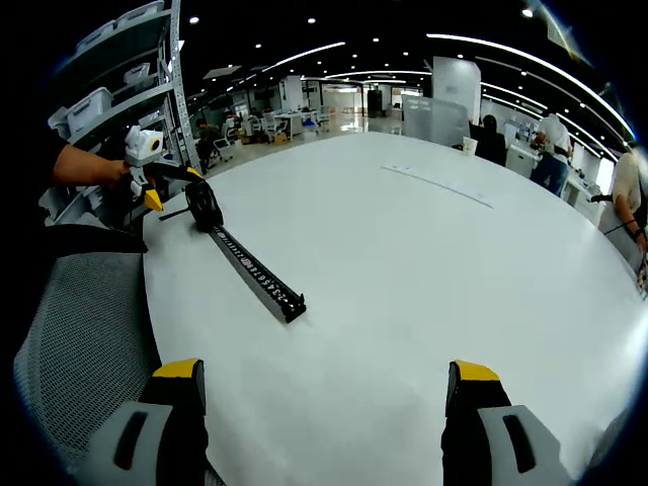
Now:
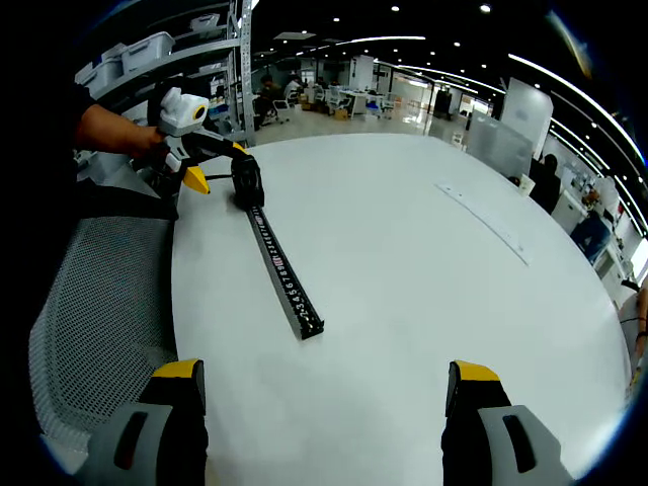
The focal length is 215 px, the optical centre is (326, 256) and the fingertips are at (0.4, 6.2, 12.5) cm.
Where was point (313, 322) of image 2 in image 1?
[293, 302]
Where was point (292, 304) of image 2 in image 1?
[268, 292]
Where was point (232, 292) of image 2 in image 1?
[208, 300]
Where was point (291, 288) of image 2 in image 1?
[263, 279]
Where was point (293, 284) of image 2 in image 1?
[265, 275]
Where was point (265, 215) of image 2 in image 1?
[226, 230]
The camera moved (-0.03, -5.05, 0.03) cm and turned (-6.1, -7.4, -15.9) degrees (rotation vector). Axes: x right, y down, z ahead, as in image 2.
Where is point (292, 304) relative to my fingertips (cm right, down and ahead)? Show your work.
Match in image 1: (268, 292)
Lens distortion: small
With the camera's turn undone = (268, 292) rotated by (6.1, 7.4, 15.9) degrees = (293, 256)
Shift in y = 256 - 304 = -48 px
Pixels from centre = 256 - 256 = 0 px
Depth = (focal length · move down - pixels from centre · move ahead) / shift = (215 · (-5.05) - 0 · 0.03) / (-48) = (-1085.75 - 0) / (-48) = -1085.75 / (-48) = 22.6 cm
Right of the camera ≈ -3.8 cm
Down from the camera ≈ 5.1 cm
Offset = (right, down, depth) - fingertips = (-3.8, 5.1, 22.6) - (0.4, 6.2, 12.5) = (-4.2, -1.1, 10.1) cm
Is that point where the fingertips would close? no
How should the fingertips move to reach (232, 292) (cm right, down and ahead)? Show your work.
Match in image 1: (208, 300)
Lens distortion: significant, but it mostly cancels in the depth
With the camera's turn undone = (208, 300) rotated by (6.1, 7.4, 15.9) degrees = (239, 247)
Shift in y = 247 - 292 = -45 px
Pixels from centre = 247 - 256 = -9 px
Depth = (focal length · move down - pixels from centre · move ahead) / shift = (215 · (-5.05) - (-9) · 0.03) / (-45) = (-1085.75 - (-0.27)) / (-45) = -1085.48 / (-45) = 24.1 cm
Right of the camera ≈ -11.6 cm
Down from the camera ≈ 4.3 cm
Offset = (right, down, depth) - fingertips = (-11.6, 4.3, 24.1) - (0.4, 6.2, 12.5) = (-12.0, -1.9, 11.6) cm
Is that point where the fingertips would close? no
